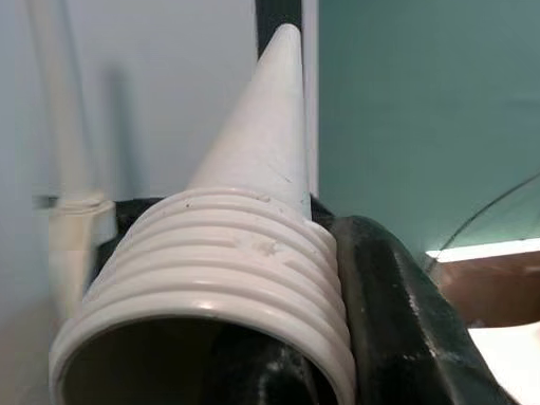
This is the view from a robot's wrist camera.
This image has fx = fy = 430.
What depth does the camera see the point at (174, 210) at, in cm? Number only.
7.3

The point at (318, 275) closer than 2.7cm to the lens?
nope

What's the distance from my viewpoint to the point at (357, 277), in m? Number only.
0.066

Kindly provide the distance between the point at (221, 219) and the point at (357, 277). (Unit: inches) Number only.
0.9

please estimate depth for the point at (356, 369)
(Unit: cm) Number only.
6.1

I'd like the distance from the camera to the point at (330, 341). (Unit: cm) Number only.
6.1

